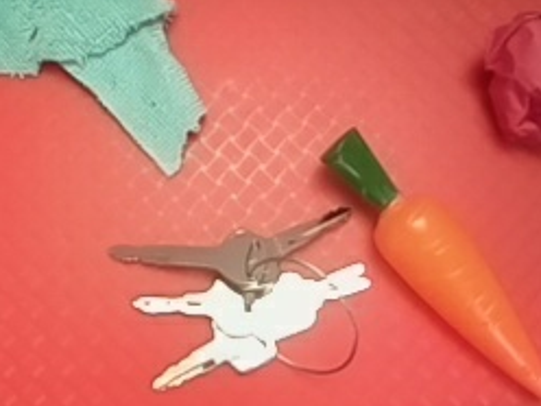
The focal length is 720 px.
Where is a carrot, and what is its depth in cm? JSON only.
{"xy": [422, 241], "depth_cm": 26.1}
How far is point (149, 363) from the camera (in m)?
0.28
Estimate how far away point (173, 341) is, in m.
0.28
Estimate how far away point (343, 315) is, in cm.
28.2
